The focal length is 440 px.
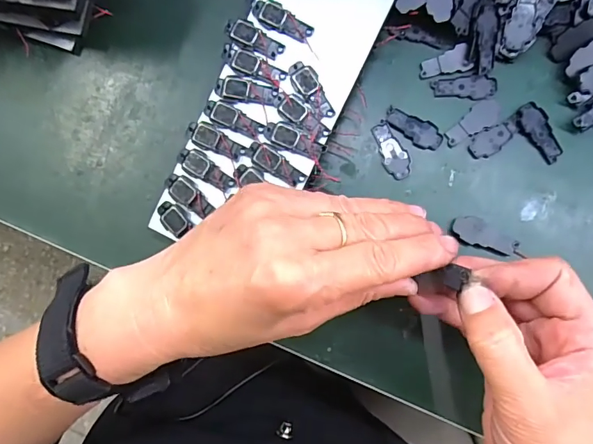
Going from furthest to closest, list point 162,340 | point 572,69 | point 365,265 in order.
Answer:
point 572,69 → point 162,340 → point 365,265

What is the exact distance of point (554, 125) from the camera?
0.911 feet

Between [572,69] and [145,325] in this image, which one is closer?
[145,325]

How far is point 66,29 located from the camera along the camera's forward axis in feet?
0.983

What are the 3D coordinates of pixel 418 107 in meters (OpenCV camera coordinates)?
(0.080, -0.075, 0.287)

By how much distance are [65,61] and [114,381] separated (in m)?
0.230

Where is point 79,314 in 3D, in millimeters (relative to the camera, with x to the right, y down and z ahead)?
(-108, 46, 218)

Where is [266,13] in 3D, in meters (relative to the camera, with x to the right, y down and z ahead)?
(-0.019, -0.132, 0.278)

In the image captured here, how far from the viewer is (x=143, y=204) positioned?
0.307 m

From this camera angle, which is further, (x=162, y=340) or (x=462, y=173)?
(x=462, y=173)

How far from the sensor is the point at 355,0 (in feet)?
0.910

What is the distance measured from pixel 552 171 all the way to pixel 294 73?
0.573ft

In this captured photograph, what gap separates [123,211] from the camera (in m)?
0.310

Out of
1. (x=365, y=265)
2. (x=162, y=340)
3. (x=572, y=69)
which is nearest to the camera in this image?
(x=365, y=265)

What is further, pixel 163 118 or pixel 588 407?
pixel 163 118

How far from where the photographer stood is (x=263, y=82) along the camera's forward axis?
0.279 metres

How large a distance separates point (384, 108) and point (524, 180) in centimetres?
10.0

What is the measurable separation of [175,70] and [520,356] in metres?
0.271

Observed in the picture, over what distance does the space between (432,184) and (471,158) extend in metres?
0.030

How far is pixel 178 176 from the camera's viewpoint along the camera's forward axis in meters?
0.280

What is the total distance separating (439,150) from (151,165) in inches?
7.69

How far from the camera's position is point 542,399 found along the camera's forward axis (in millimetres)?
184

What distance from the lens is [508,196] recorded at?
280 millimetres
